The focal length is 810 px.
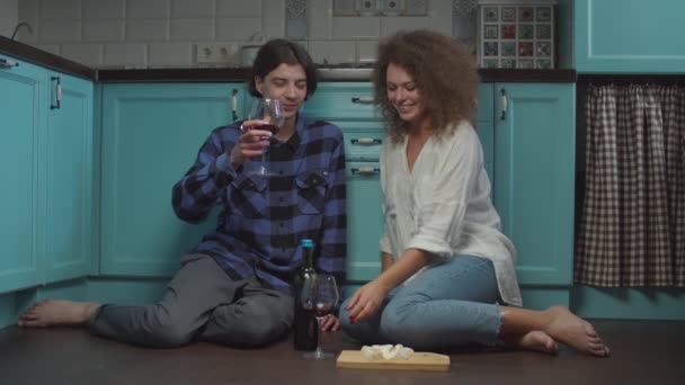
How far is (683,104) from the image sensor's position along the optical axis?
303 centimetres

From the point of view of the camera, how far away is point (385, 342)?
90.8 inches

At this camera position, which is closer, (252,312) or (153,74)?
(252,312)

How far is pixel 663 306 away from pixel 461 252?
1.17 m

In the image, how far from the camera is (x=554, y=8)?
11.2 feet

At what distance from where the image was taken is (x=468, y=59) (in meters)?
2.52

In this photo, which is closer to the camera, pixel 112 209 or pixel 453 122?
pixel 453 122

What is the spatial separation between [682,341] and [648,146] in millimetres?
770

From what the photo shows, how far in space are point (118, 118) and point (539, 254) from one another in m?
1.64

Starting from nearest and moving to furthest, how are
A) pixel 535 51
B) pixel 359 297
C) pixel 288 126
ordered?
pixel 359 297, pixel 288 126, pixel 535 51

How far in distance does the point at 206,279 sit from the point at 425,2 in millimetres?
1758

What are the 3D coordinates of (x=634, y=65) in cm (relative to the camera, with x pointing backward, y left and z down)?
(-302, -109, -47)

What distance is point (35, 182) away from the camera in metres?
2.65

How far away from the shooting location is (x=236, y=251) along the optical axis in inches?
101

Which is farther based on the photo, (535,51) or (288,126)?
(535,51)

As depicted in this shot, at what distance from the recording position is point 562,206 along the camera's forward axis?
2.94 meters

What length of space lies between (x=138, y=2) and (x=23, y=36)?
58 centimetres

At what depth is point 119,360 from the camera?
2.14 metres

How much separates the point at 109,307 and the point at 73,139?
753 mm

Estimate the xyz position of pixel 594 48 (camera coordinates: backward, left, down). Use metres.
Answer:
(-3.02, -0.94, -0.54)

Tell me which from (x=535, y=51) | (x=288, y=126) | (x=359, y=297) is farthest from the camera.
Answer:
(x=535, y=51)

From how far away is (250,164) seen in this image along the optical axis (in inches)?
88.5

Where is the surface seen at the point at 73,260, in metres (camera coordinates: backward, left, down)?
(-2.93, 0.97, 0.25)
